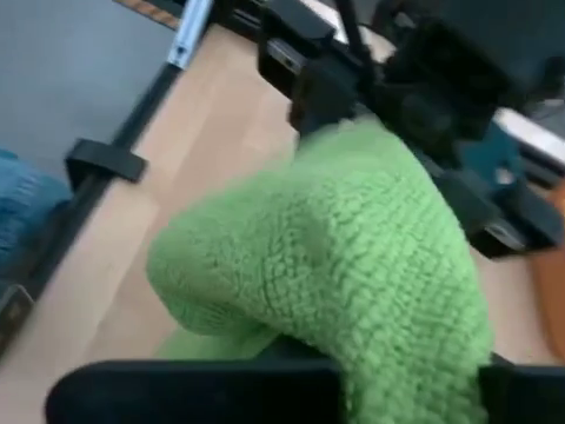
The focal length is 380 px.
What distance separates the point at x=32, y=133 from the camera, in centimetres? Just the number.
118
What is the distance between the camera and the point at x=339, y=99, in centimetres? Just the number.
16
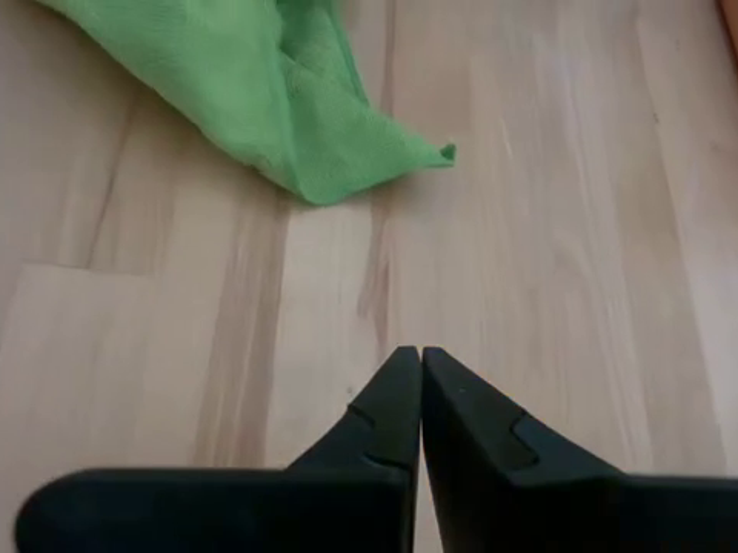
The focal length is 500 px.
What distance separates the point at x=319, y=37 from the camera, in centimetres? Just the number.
24
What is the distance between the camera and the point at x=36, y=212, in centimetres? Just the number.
19
